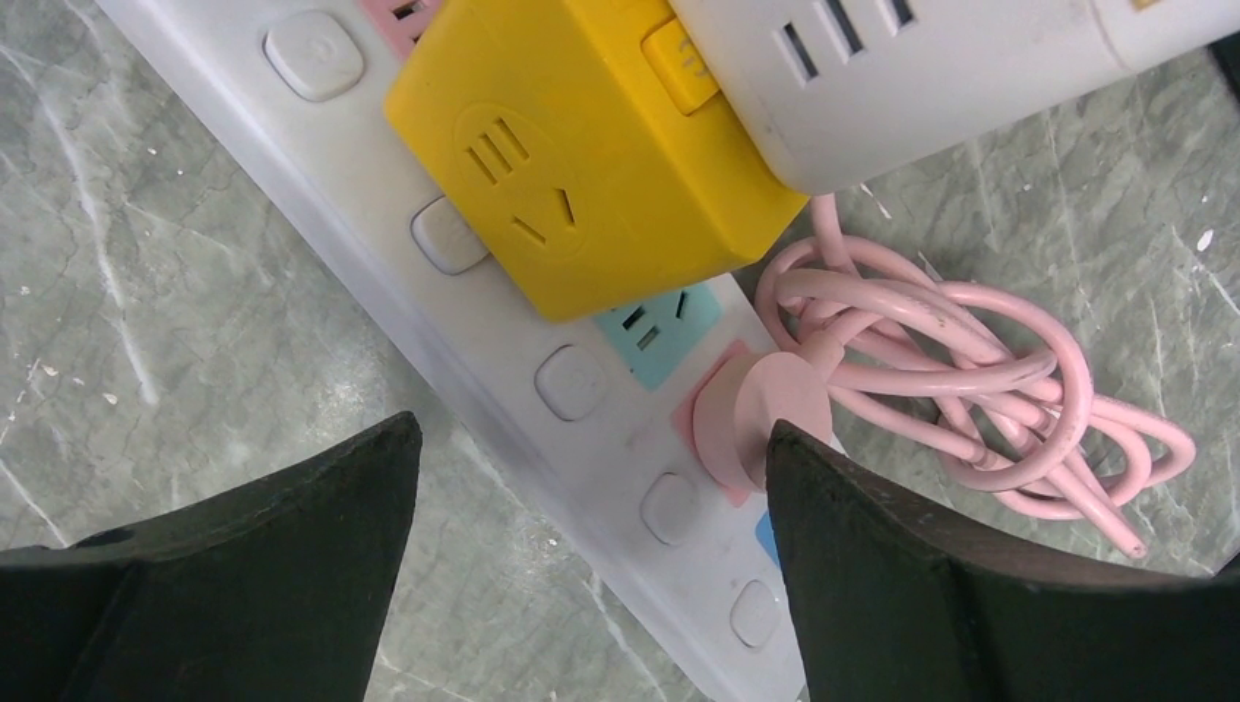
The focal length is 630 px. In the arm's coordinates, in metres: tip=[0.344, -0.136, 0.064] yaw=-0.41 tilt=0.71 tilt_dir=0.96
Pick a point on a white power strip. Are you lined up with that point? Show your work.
White power strip: at (518, 372)
Spot straight below the gripper: (592, 428)
Gap right in the image ≈ -0.017 m
Gap up in the image ≈ 0.017 m
Image right, in the arm's axes = (cos(yaw), sin(yaw)) = (cos(-0.41), sin(-0.41)) = (0.917, -0.399)
Image up, in the arm's axes = (-sin(yaw), cos(yaw)) = (0.399, 0.917)
Move = gap right × image right + gap up × image up = -0.017 × (0.917, -0.399) + 0.017 × (0.399, 0.917) = (-0.009, 0.022) m
Goal = tip + move = (0.344, -0.136) + (-0.009, 0.022) = (0.335, -0.114) m
Distance to move = √((-0.009)² + 0.022²) = 0.024 m
Lined up (within 0.02 m)? 0.024 ≥ 0.02, so no
